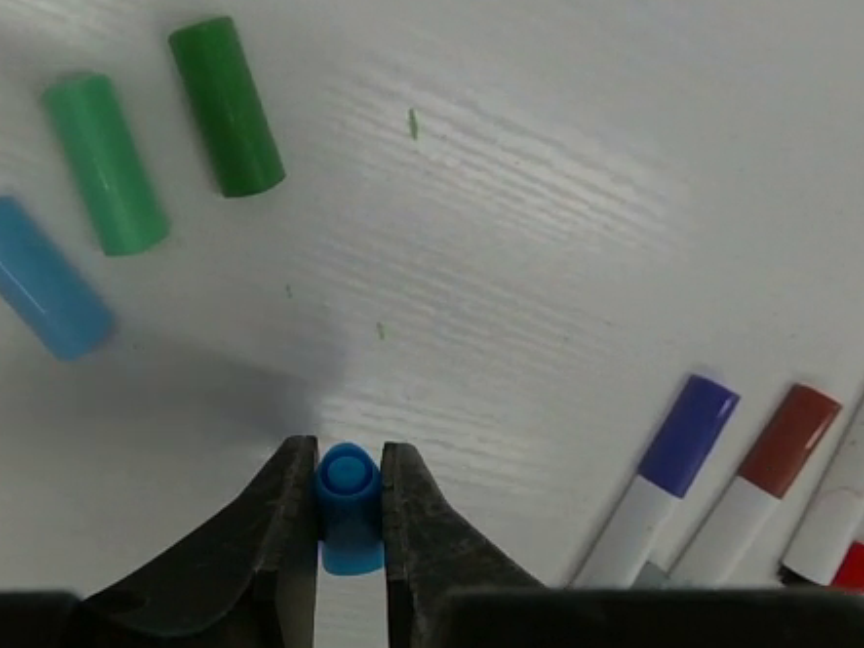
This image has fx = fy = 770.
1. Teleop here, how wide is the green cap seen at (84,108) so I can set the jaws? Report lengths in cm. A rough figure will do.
1cm
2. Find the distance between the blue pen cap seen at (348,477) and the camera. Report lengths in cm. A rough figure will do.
13cm
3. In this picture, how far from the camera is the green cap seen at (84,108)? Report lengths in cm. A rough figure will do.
13cm
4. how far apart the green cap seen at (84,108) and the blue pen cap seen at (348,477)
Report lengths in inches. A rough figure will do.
3in
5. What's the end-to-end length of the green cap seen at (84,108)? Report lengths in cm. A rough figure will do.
3cm
